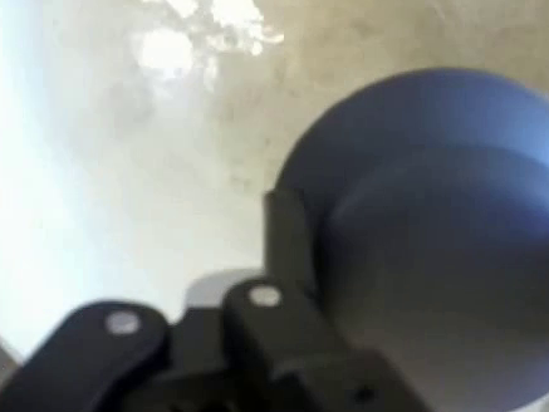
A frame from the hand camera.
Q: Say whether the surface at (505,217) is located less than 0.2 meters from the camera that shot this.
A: Yes.
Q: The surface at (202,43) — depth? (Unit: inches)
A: Depth: 11.4 inches.
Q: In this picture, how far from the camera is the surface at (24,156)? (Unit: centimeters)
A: That's 27.5 centimeters.
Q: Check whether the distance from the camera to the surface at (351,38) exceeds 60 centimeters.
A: No.
